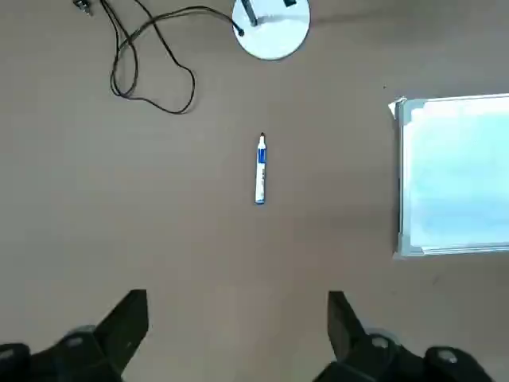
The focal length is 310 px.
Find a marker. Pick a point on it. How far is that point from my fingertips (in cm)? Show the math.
Where the fingertips would meet: at (239, 295), depth ≈ 15.6 cm
Marker: at (262, 149), depth ≈ 58.9 cm
Forward = object depth − fingertip depth = 58.9 − 15.6 = 43.3 cm
Right of the fingertips ≈ 2.2 cm
Down from the fingertips ≈ -13.9 cm
Straight-line distance = √(forward² + right² + down²) = √(43.3² + 2.2² + (-13.9)²) = 45.5 cm
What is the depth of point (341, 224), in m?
0.60
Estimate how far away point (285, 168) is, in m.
0.59
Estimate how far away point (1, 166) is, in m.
0.62
